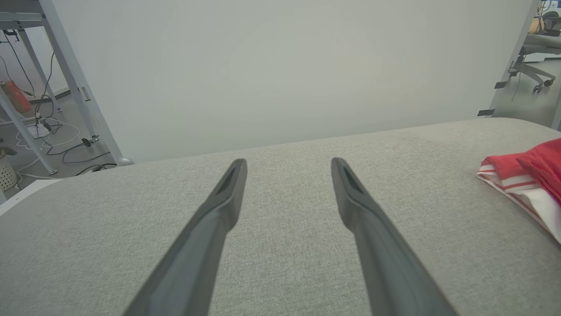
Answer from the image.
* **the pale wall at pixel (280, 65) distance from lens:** 54.2 cm
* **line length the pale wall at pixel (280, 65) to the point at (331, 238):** 44.7 cm
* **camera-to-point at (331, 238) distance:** 21.8 cm
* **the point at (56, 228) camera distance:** 25.3 cm
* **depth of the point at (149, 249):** 21.8 cm
